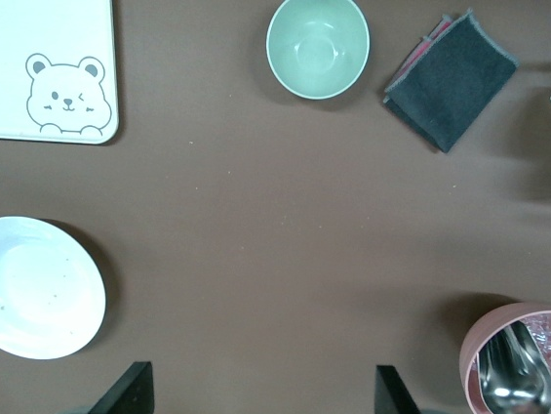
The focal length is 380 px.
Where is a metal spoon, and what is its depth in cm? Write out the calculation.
Position in the image: (518, 386)
Endpoints: (483, 401), (547, 366)
Span in pixels = √((547 − 483)² + (401 − 366)²) = 73 px
Real span ≈ 9.8 cm
Depth = focal length × real span ÷ span in pixels = 380 × 9.8 ÷ 73 = 51.0 cm
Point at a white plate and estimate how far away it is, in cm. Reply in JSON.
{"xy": [41, 292], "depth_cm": 58.0}
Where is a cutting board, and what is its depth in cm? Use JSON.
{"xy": [46, 51], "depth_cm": 49.3}
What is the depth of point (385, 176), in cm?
52.9
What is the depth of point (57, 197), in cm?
54.7
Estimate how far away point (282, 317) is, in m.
0.59
